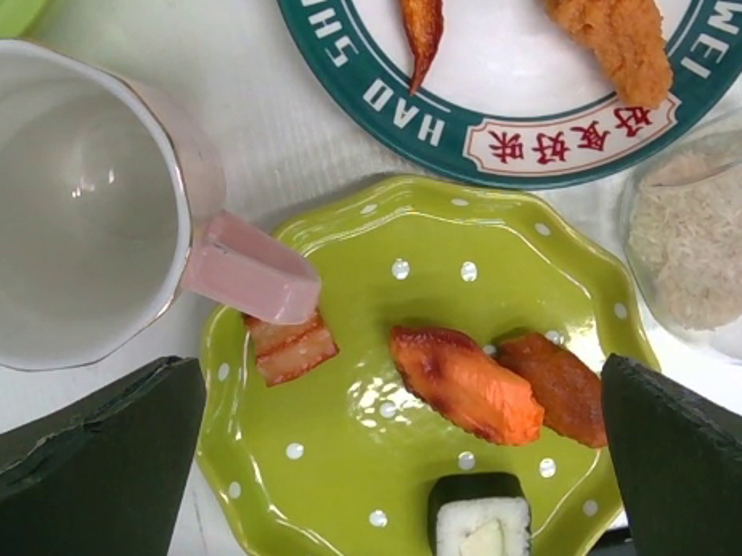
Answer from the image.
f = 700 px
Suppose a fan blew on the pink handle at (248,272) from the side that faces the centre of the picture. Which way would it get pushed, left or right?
left

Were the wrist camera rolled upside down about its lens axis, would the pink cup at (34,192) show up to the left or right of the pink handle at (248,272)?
right

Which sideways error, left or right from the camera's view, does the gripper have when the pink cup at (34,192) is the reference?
right

